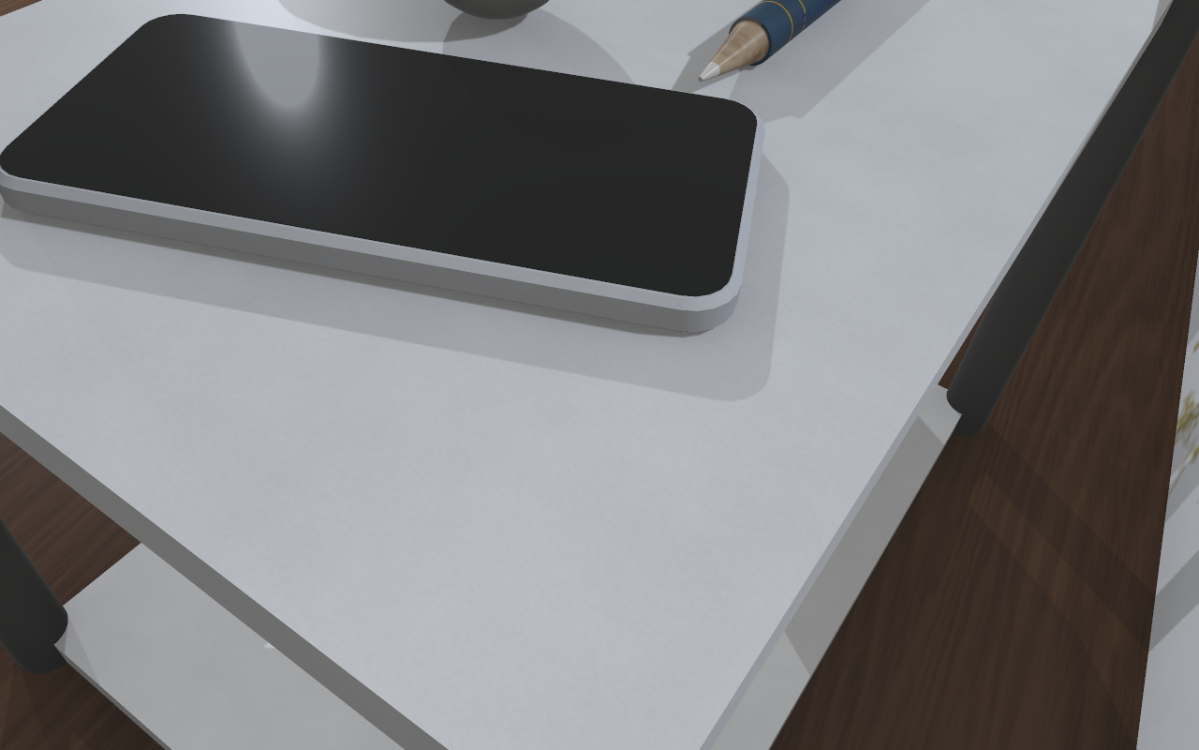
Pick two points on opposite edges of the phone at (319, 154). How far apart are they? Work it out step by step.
Actual size ≈ 14.1 cm
Edges: (45, 111), (750, 222)
Size in pixels = √((750 - 45)² + (222 - 111)²) = 714 px
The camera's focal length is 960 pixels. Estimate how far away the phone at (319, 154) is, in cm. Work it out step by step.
Depth = focal length × actual size / size in pixels = 960 × 14.1 / 714 = 19.0 cm
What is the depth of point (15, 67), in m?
0.216
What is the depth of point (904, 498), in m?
0.391
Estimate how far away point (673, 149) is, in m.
0.194
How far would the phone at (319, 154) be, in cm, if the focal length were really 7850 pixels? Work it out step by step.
Depth = focal length × actual size / size in pixels = 7850 × 14.1 / 714 = 155.0 cm
